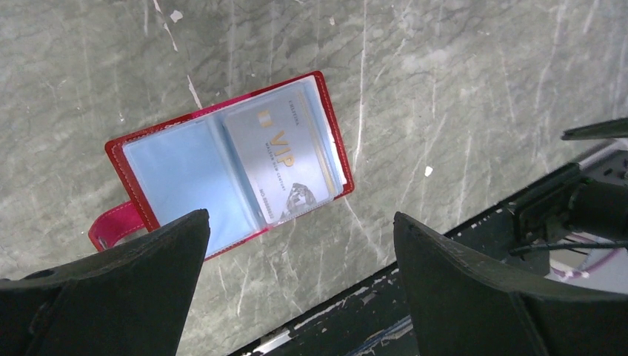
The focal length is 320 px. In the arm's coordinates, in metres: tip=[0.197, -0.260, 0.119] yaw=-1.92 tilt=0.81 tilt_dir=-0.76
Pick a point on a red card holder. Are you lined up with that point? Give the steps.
Red card holder: pixel (132, 216)
Going straight down, the gripper lands at: (255, 184)
Offset right in the picture ≈ -0.083 m
Offset up in the picture ≈ -0.021 m
Picture right, in the arm's axes = (cos(yaw), sin(yaw)) = (cos(-1.92), sin(-1.92)) = (-0.342, -0.940)
Picture up, in the arm's axes = (-sin(yaw), cos(yaw)) = (0.940, -0.342)
Move = offset right × picture right + offset up × picture up = -0.083 × (-0.342, -0.940) + (-0.021) × (0.940, -0.342) = (0.009, 0.085) m
Target = tip + move = (0.197, -0.260) + (0.009, 0.085) = (0.206, -0.175) m
Distance to move = √(0.009² + 0.085²) = 0.085 m
Lined up (within 0.02 m)? 0.085 ≥ 0.02, so no
